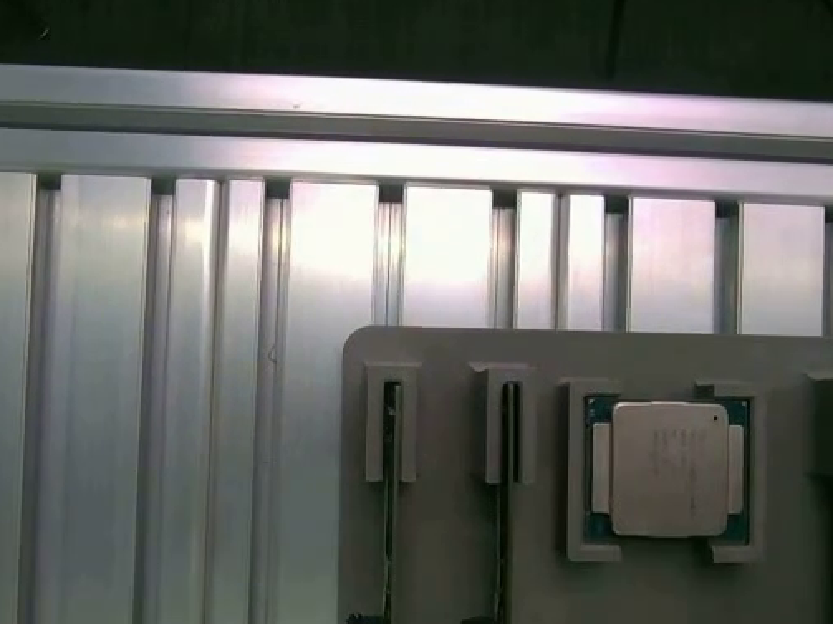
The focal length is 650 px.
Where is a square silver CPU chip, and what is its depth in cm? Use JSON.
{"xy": [669, 444], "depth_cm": 20.6}
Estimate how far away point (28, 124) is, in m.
0.227
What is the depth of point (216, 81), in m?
0.228
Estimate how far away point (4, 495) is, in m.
0.222
